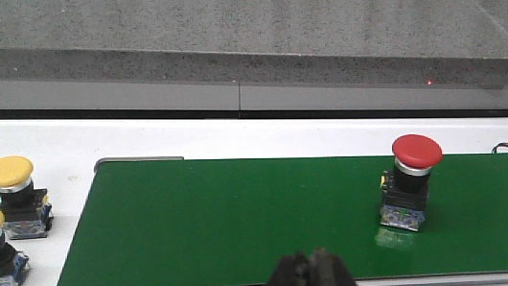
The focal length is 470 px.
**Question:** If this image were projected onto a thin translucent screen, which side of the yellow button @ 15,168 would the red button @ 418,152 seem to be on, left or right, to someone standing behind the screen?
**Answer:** left

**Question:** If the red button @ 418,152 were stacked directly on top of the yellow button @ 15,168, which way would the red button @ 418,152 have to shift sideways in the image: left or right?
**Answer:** left

